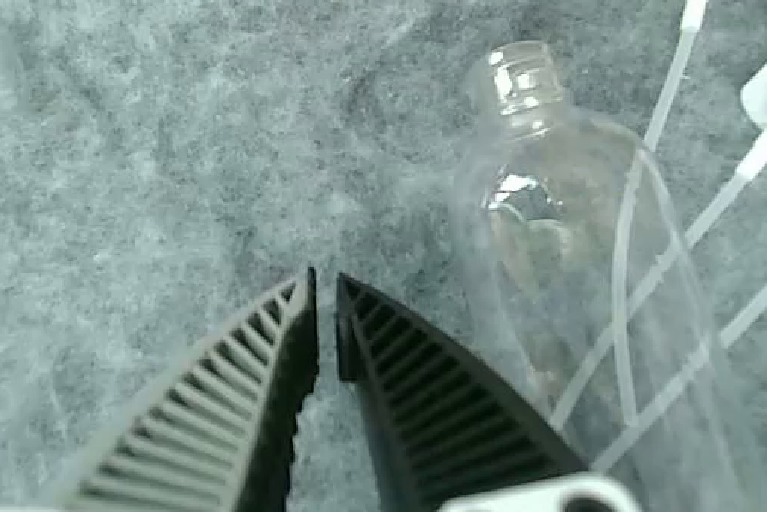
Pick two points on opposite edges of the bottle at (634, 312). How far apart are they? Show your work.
Real size ~ 4.2 cm
Edge pixels: (520, 352), (698, 291)
Size in pixels = sqrt((698 - 520)**2 + (352 - 291)**2) = 188 px
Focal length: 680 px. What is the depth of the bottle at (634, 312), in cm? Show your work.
Distance = focal length * real size / size in pixels = 680 * 4.2 / 188 = 15.2 cm
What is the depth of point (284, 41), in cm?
17.5
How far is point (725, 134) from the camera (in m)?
0.162
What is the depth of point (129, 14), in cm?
17.7
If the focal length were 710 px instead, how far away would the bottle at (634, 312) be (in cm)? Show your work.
Distance = focal length * real size / size in pixels = 710 * 4.2 / 188 = 15.9 cm
